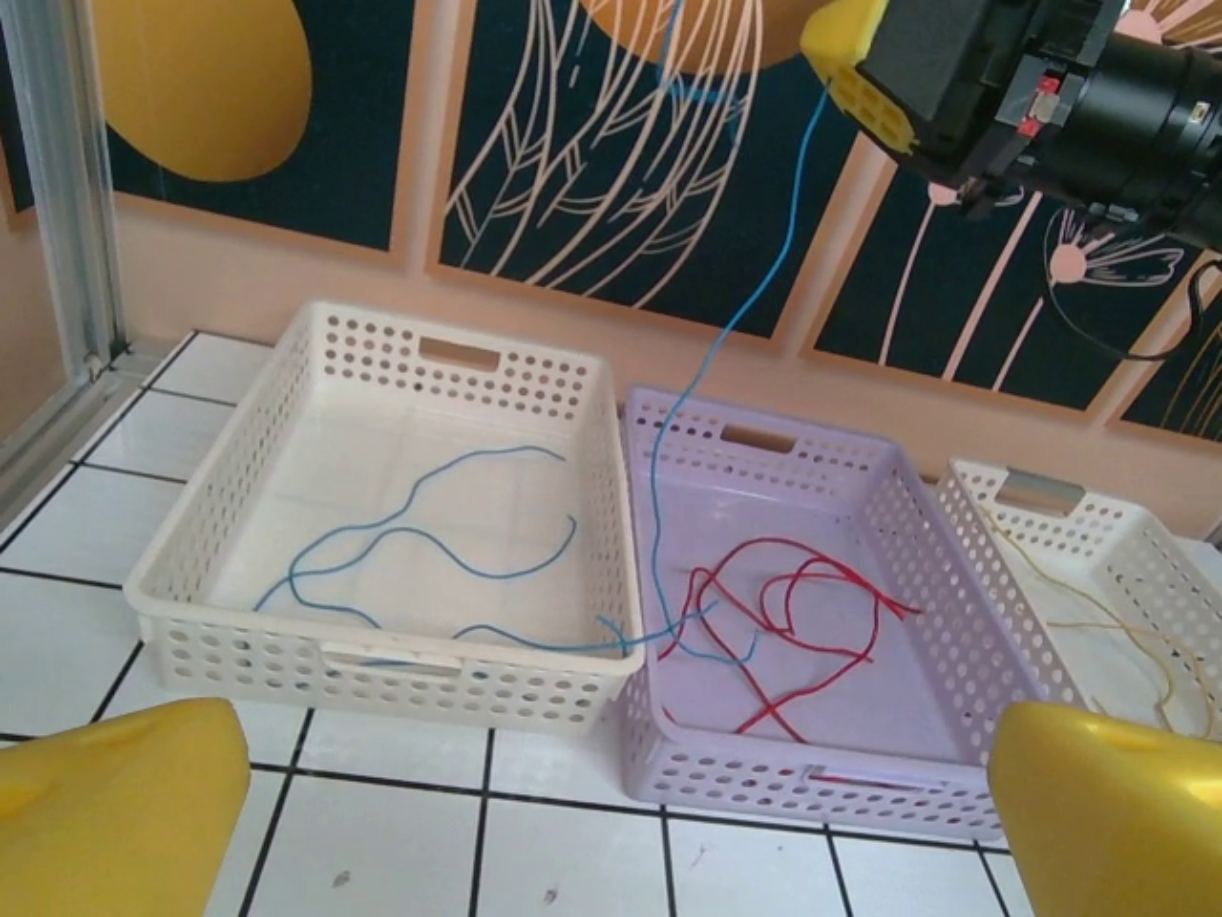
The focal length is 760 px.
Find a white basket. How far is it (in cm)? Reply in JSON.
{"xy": [367, 400], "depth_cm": 64.0}
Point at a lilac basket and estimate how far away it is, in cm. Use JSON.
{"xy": [898, 734], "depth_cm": 50.2}
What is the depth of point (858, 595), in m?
0.609
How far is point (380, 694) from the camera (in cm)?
40.3
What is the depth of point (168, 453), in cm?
53.8
